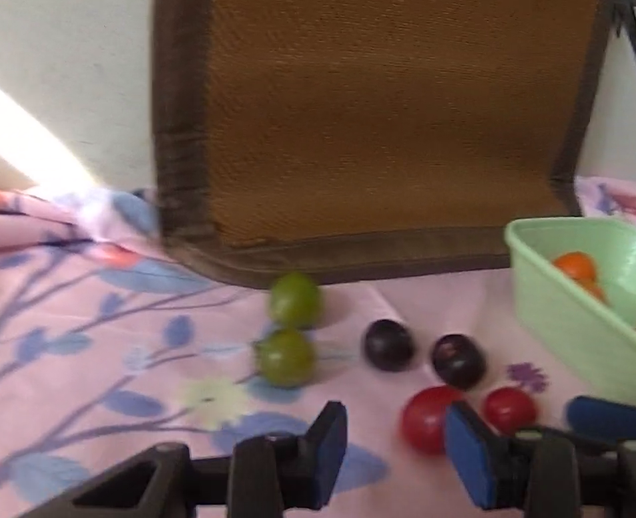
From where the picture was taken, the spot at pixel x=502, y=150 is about 41.3 cm away.
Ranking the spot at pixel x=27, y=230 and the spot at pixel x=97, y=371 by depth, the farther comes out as the spot at pixel x=27, y=230.
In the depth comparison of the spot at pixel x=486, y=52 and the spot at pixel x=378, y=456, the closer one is the spot at pixel x=378, y=456.
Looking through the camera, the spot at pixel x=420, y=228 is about 37.0 cm away.
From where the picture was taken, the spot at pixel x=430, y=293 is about 31.1 cm away.
